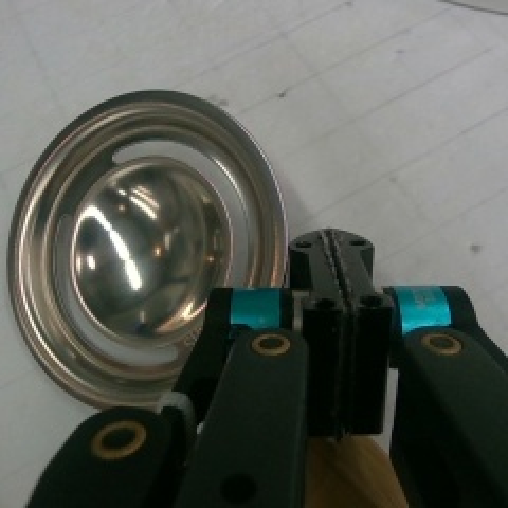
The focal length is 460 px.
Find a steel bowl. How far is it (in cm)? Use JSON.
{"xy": [149, 221], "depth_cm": 10.9}
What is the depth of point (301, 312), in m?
0.08
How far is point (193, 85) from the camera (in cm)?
13.8
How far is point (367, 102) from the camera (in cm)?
13.0
